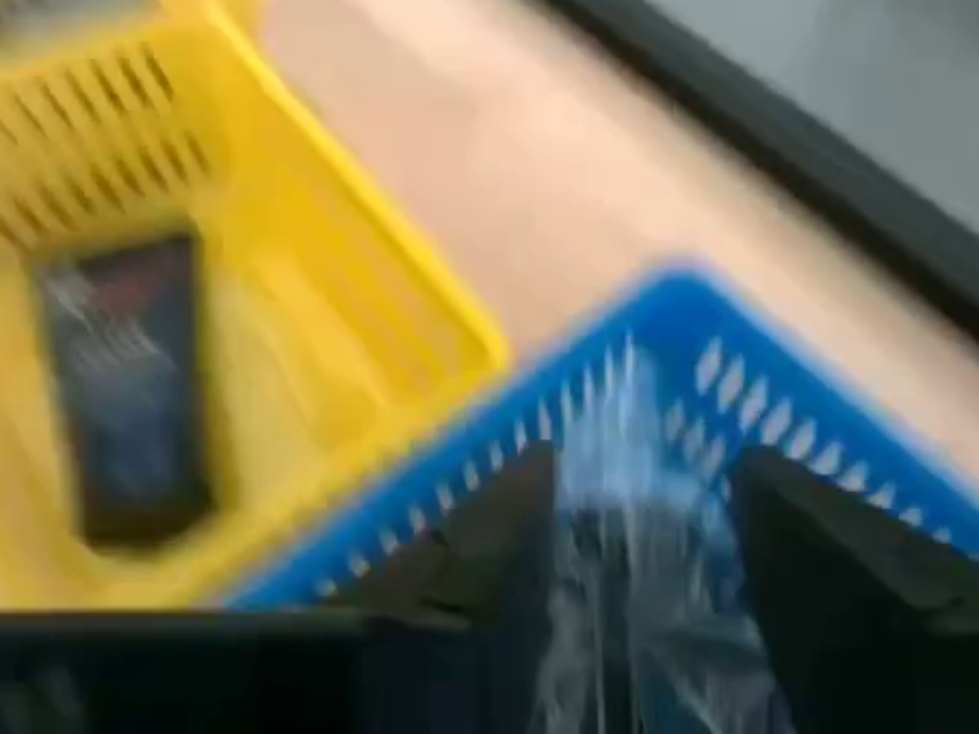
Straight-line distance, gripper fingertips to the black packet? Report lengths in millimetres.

approx. 170 mm

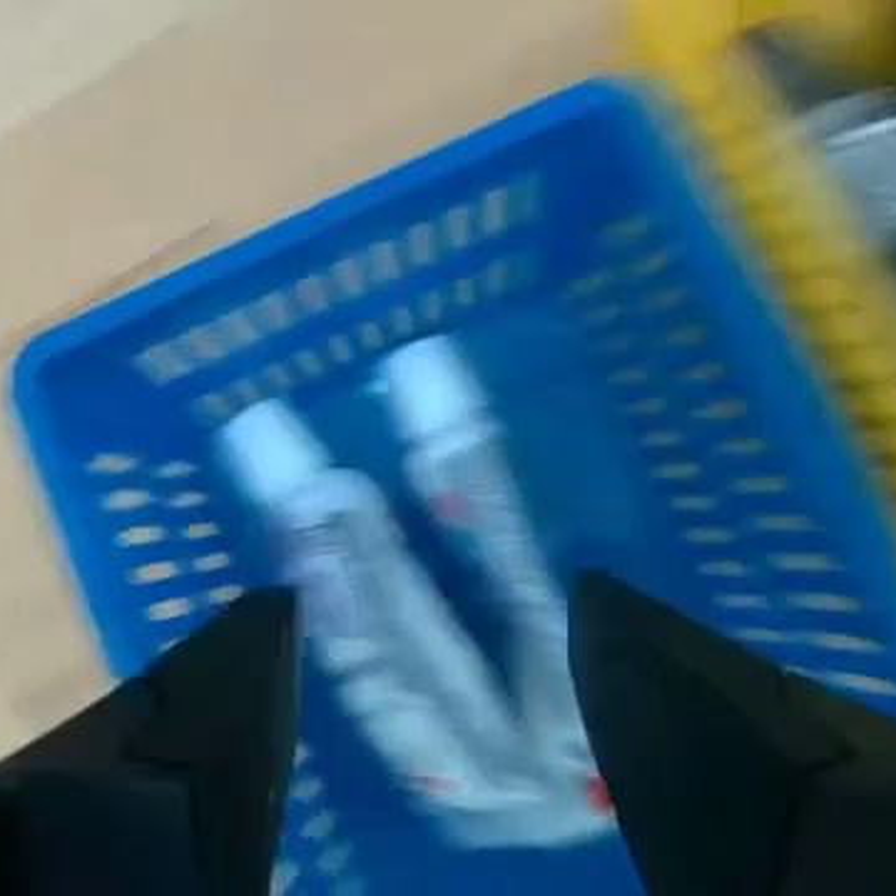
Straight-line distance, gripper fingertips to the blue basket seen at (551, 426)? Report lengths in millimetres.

approx. 74 mm

